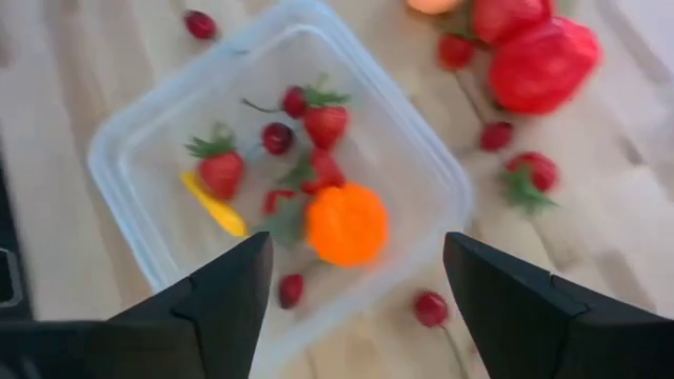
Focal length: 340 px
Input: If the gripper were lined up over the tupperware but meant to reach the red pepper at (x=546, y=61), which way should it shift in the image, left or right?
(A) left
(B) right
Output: B
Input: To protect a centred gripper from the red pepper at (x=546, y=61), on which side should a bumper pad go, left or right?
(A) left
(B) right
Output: B
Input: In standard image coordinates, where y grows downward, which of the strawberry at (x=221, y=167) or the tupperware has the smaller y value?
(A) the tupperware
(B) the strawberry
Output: A
